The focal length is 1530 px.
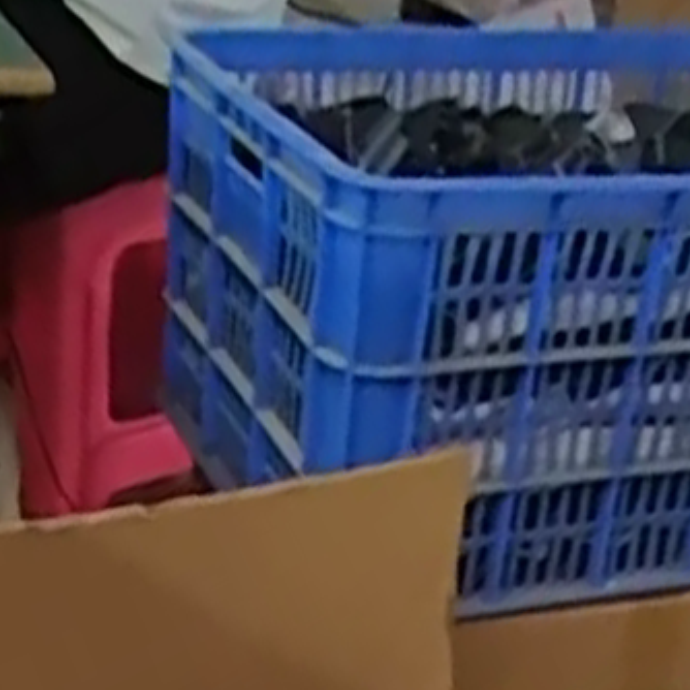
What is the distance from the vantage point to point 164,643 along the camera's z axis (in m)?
0.762

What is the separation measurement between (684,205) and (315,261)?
223 millimetres

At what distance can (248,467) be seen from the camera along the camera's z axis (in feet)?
3.445

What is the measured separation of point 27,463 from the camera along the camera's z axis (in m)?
1.539

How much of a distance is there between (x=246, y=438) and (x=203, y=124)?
0.221 m

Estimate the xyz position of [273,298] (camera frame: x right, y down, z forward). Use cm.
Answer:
(-4.4, -2.8, 96.0)

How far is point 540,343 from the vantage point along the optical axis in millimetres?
925

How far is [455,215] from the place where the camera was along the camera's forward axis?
0.861 m

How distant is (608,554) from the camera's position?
101.2cm

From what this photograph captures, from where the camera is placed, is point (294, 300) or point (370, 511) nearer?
point (370, 511)

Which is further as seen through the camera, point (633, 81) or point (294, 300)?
point (633, 81)

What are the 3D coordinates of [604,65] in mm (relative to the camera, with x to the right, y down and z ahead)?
(214, -229, 1288)

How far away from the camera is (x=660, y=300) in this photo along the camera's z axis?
942mm

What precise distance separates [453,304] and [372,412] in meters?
0.078

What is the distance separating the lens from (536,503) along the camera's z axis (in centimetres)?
97.2

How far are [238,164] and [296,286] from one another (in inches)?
5.44

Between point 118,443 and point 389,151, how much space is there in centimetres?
68.4

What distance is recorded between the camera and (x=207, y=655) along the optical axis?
2.553ft

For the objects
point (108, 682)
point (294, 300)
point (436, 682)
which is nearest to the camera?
point (108, 682)

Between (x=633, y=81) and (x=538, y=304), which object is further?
(x=633, y=81)

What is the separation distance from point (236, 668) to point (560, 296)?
0.299 metres

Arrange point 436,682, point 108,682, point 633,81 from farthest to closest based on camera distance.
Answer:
point 633,81, point 436,682, point 108,682

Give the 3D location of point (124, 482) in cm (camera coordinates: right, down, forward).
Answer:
(-23.7, 14.8, 164.1)
